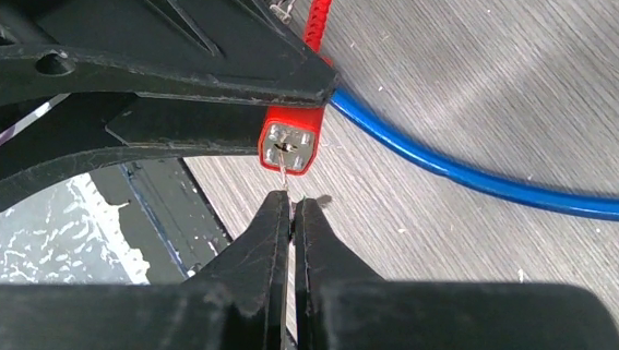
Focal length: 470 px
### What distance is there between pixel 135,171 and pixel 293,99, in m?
about 0.318 metres

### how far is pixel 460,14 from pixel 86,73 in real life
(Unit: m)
about 0.221 metres

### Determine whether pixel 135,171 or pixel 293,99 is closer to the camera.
pixel 293,99

